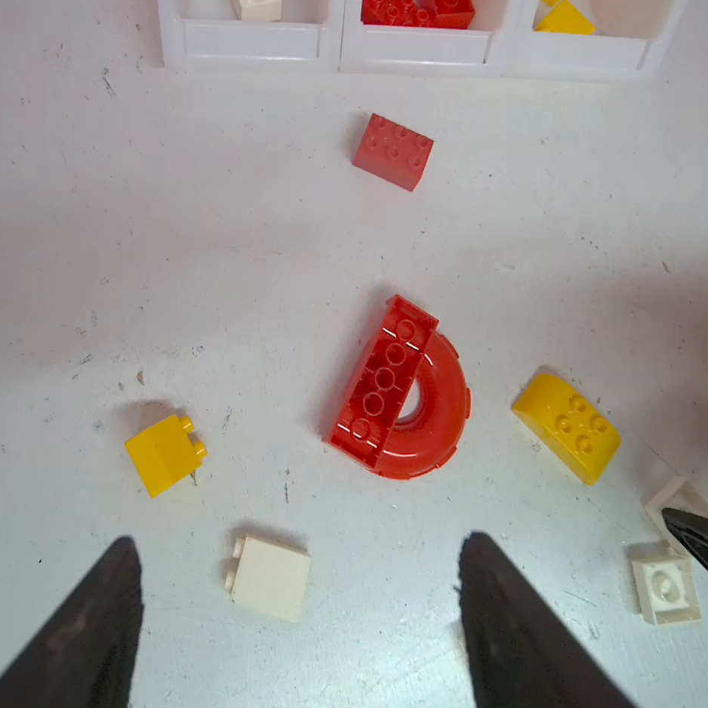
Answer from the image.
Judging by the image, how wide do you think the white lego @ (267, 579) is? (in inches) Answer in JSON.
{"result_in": 1.6}
